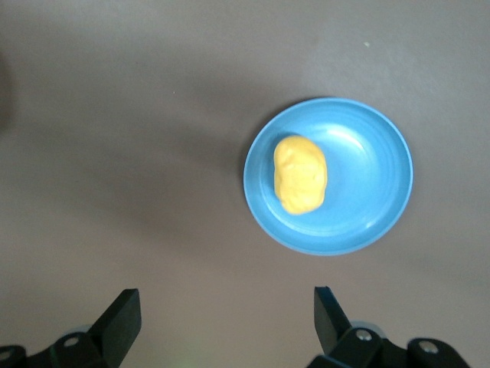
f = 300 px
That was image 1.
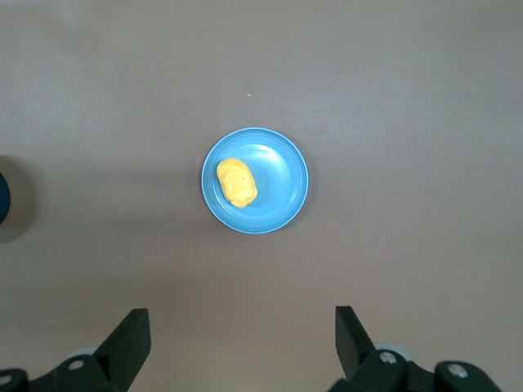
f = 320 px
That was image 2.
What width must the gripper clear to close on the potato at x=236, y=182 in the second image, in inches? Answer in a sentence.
Edge to edge, the potato at x=236, y=182 in the second image spans 2.3 in.
